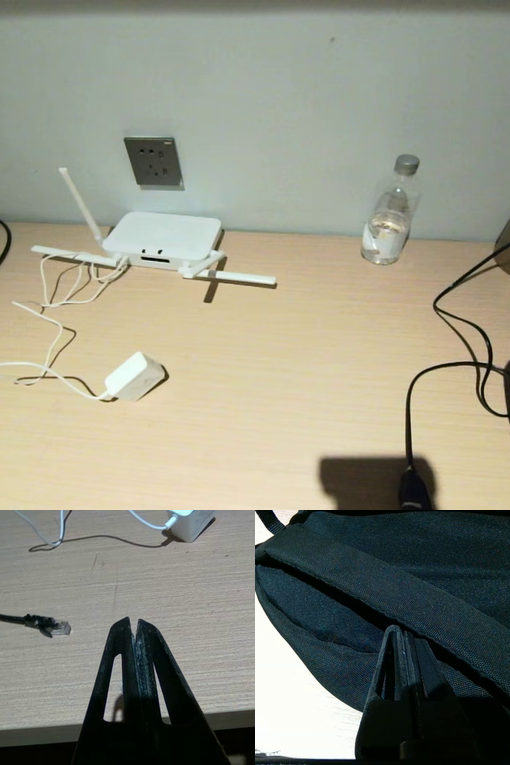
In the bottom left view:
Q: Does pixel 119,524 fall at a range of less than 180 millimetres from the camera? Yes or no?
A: no
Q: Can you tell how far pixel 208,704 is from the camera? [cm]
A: Around 22.5 centimetres.
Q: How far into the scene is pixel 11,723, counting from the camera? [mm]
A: Estimated at 221 millimetres.
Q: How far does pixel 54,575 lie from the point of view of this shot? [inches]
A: The depth is 12.4 inches.
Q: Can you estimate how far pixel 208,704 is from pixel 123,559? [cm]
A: Best guess: 17.3 centimetres.
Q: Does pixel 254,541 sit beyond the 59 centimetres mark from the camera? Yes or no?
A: no
